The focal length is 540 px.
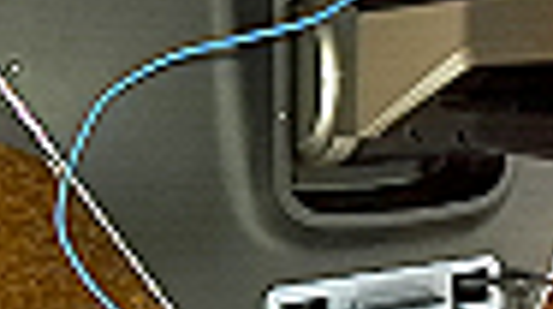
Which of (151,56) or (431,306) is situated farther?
(431,306)

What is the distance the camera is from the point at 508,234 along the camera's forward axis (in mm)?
480

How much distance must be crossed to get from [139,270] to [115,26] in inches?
6.64

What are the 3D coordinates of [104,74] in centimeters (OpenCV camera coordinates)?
(-11.7, -5.5, 35.9)

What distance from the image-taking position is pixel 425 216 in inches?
16.53

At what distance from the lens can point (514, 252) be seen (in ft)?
1.58

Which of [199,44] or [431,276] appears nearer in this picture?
[199,44]

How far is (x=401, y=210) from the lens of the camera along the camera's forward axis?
0.42 metres

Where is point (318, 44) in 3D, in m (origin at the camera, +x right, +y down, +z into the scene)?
(0.025, -0.068, 0.332)

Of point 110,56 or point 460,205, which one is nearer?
point 110,56

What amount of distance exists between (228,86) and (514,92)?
0.589 feet

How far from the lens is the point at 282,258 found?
403mm

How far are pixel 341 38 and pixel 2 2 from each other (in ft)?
0.72

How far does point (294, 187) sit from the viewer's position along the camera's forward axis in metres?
0.45

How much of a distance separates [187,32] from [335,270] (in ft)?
0.69

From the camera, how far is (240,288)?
1.298ft

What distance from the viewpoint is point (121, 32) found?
362 millimetres
